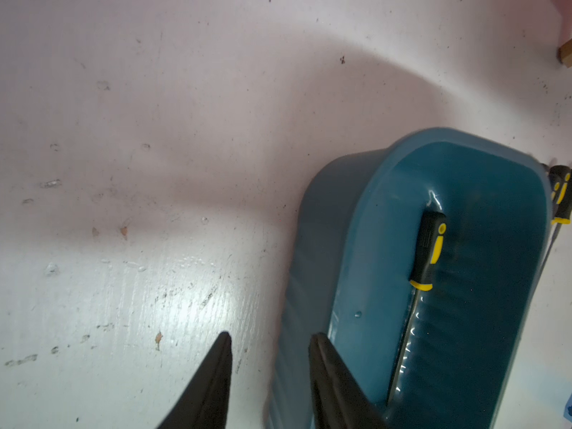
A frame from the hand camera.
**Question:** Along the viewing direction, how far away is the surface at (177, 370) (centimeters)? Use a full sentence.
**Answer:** The camera is separated from the surface at (177, 370) by 14.3 cm.

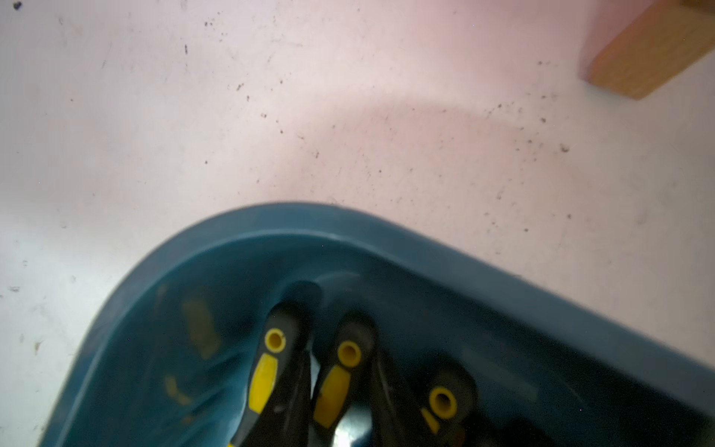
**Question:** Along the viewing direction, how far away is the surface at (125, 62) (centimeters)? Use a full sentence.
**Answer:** The camera is separated from the surface at (125, 62) by 13.7 cm.

